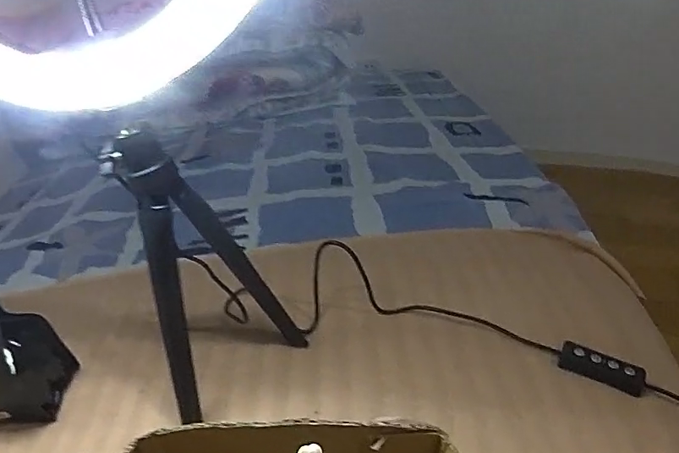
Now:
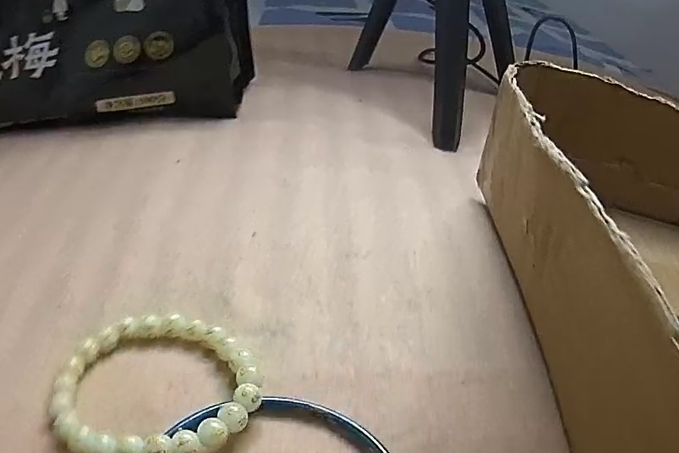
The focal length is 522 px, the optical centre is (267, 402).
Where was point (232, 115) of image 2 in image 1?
[52, 418]
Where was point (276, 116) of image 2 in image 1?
[75, 422]
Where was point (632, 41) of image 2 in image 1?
[601, 105]
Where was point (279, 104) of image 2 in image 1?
[84, 403]
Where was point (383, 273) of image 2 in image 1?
out of view
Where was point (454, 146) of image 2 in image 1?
hidden
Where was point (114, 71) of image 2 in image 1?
out of view
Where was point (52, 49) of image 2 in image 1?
out of view
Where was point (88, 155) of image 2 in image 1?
out of view
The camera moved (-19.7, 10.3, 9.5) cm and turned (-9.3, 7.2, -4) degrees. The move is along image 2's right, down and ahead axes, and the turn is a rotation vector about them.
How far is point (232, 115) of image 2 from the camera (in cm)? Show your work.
Same point in image 1: (52, 418)
Lens distortion: too large to triangulate
Depth by eye ≈ 26.1 cm
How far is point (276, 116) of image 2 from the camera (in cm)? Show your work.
Same point in image 1: (75, 422)
Lens distortion: too large to triangulate
Depth by eye ≈ 26.0 cm
